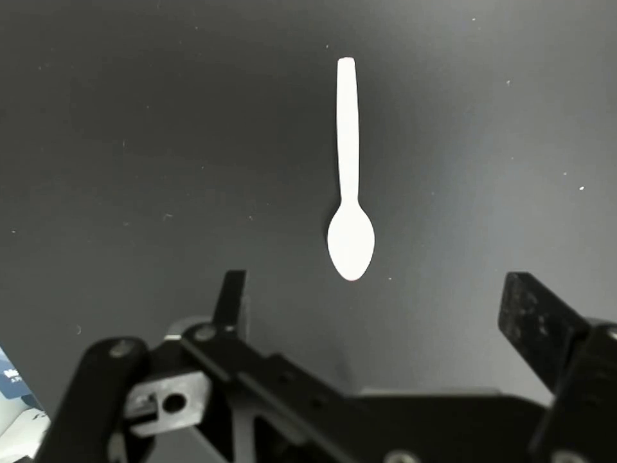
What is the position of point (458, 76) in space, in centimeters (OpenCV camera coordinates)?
(9.1, -9.4, 29.1)

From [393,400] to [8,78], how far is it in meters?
0.339

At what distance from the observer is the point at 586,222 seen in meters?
0.320

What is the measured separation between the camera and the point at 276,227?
33.8 cm

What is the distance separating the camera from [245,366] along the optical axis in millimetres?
96

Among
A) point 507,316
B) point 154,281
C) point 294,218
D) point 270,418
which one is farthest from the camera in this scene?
point 154,281

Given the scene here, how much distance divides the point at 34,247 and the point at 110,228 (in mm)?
68

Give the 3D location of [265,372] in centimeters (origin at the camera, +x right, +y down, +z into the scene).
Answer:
(-0.9, 2.8, 9.3)

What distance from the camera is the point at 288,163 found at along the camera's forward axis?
31.9 centimetres

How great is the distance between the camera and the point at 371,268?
345 millimetres

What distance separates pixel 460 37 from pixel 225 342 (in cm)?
24.7

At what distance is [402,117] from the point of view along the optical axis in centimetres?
30.2

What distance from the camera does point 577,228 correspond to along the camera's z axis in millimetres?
323

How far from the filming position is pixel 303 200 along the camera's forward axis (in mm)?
328

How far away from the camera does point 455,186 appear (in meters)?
0.316

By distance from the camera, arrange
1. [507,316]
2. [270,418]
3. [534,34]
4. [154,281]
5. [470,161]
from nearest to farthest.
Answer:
[270,418], [507,316], [534,34], [470,161], [154,281]

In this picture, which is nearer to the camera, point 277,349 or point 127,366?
point 127,366

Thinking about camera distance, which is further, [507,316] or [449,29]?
[449,29]

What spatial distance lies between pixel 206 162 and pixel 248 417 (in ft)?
0.824

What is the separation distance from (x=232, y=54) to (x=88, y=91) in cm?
10.3

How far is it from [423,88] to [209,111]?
0.452 ft

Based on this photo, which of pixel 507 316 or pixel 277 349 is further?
pixel 277 349

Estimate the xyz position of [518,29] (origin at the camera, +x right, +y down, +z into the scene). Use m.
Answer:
(0.121, -0.117, 0.279)
